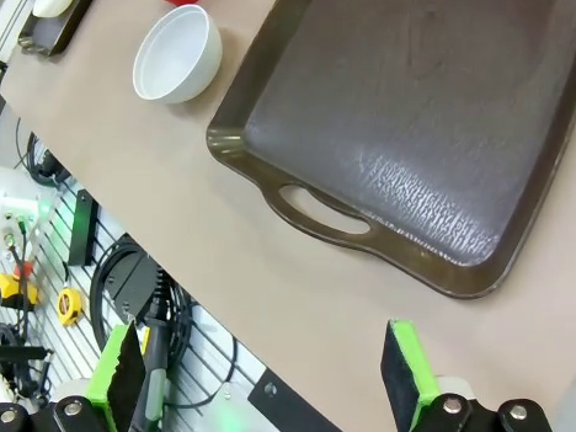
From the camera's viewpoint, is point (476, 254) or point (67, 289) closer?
point (476, 254)

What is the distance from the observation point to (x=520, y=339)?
253mm

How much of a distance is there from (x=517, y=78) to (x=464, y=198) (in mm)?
98

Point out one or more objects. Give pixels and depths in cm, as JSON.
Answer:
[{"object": "tray", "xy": [410, 85], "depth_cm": 32.9}]

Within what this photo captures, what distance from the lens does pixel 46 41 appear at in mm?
768

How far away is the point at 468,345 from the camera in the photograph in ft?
0.89

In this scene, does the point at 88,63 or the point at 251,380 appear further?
the point at 88,63

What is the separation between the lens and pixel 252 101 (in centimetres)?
41.1

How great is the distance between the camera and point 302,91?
0.39 meters

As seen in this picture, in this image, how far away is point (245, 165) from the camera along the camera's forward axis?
38.7 centimetres

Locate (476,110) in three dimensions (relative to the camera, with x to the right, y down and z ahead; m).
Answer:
(0.137, -0.075, 0.296)

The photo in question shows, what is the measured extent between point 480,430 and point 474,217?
0.22m

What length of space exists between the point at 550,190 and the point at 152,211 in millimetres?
381

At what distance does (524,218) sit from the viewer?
0.25 m

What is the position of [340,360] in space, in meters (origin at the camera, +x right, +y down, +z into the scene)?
(0.039, 0.106, 0.316)

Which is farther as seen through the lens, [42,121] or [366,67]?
[42,121]

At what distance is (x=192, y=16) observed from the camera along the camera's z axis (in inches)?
17.75

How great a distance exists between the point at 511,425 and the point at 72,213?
0.89m
